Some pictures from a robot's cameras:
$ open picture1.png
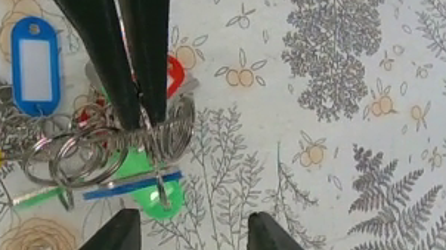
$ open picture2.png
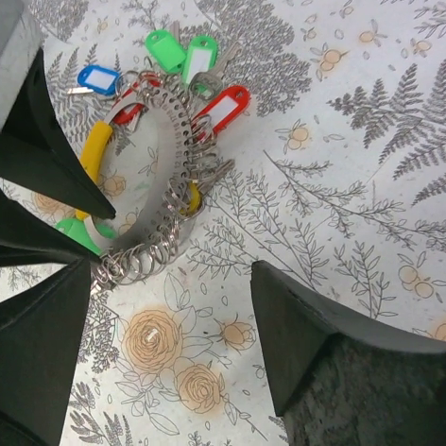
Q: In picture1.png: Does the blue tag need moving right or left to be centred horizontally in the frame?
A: right
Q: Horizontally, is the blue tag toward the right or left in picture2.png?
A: left
